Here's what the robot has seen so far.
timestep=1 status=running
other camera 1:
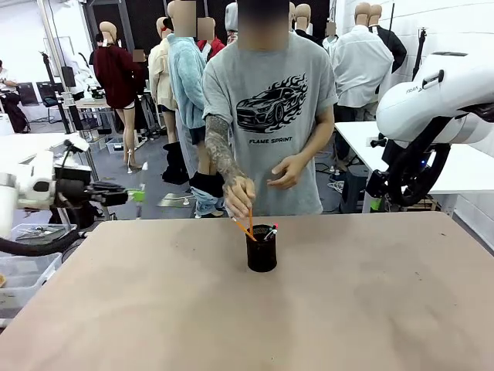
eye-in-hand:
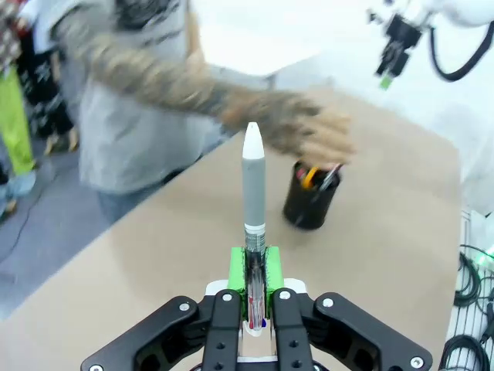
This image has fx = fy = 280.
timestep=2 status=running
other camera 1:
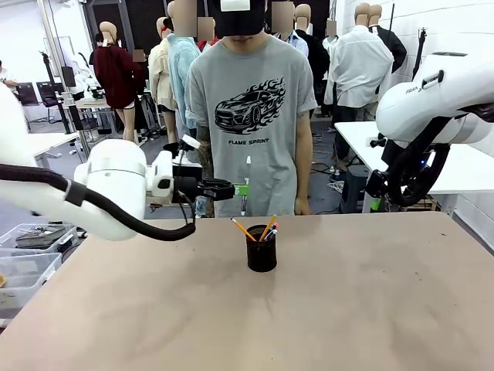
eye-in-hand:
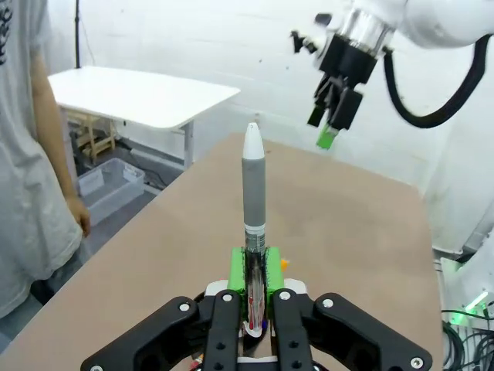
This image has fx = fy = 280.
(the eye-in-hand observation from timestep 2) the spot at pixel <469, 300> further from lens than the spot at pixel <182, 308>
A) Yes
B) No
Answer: A)
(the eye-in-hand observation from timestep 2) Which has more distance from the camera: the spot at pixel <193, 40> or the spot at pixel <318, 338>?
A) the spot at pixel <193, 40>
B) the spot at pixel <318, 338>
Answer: A)
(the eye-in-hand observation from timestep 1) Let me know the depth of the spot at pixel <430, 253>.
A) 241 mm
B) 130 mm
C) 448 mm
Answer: C)
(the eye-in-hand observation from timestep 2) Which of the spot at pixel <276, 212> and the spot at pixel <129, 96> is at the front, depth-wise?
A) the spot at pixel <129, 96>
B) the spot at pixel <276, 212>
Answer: B)
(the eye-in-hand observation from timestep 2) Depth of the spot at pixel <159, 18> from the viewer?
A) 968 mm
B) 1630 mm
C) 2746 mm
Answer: B)
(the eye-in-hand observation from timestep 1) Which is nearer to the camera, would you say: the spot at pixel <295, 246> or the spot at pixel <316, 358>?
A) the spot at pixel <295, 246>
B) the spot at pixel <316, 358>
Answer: B)
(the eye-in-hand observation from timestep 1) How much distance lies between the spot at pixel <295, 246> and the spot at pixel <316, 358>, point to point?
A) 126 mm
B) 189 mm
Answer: B)
